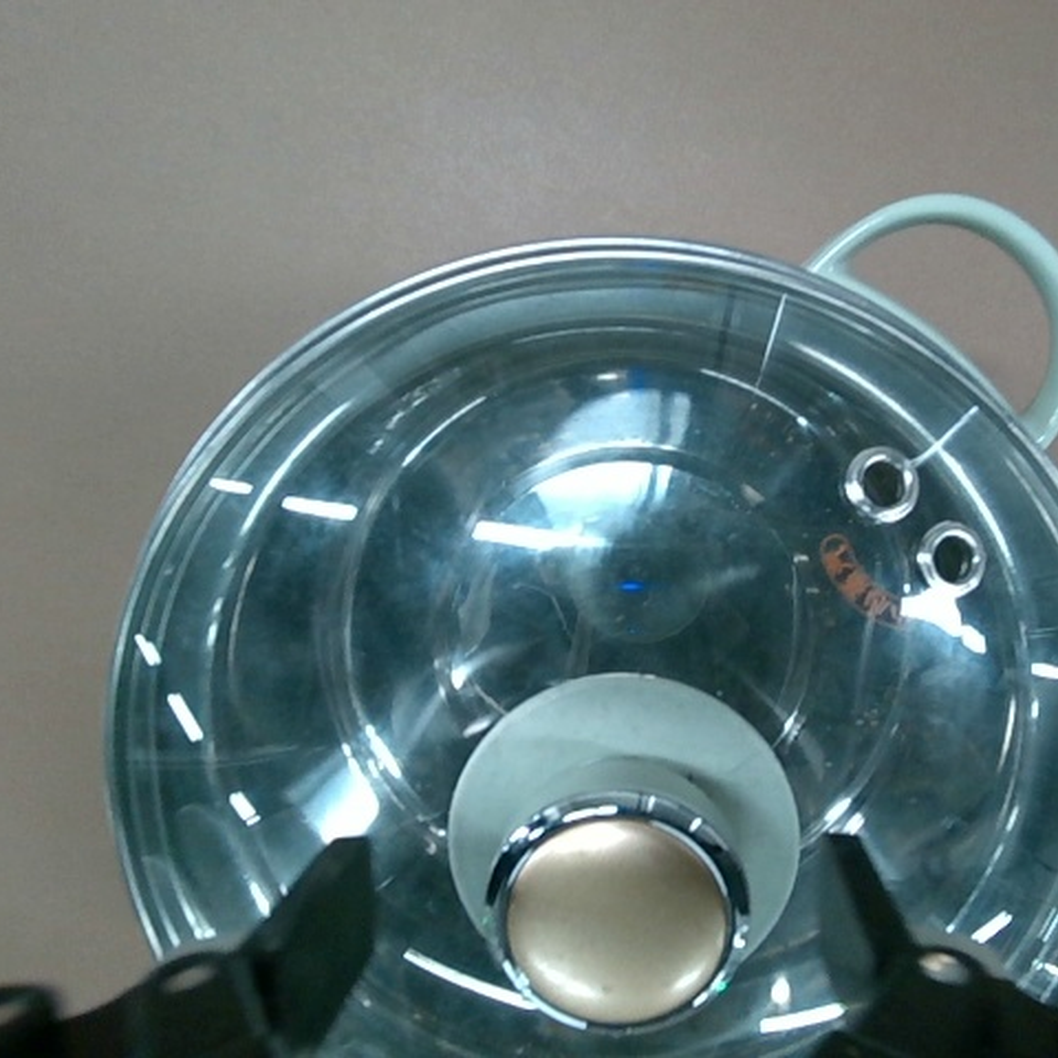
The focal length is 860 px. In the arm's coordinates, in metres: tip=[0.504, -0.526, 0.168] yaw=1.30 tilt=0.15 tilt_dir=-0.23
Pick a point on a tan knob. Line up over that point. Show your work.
Tan knob: at (616, 913)
Where the gripper would land: (596, 861)
Offset right in the image ≈ 0.005 m
Offset up in the image ≈ 0.004 m
Image right, in the arm's axes = (cos(yaw), sin(yaw)) = (cos(1.30), sin(1.30)) = (0.267, 0.964)
Image up, in the arm's axes = (-sin(yaw), cos(yaw)) = (-0.964, 0.267)
Move = offset right × image right + offset up × image up = 0.005 × (0.267, 0.964) + 0.004 × (-0.964, 0.267) = (-0.003, 0.006) m
Goal = tip + move = (0.504, -0.526) + (-0.003, 0.006) = (0.501, -0.520) m
Distance to move = √((-0.003)² + 0.006²) = 0.007 m
Lined up before the move (within 0.02 m)? 0.007 < 0.02, so yes
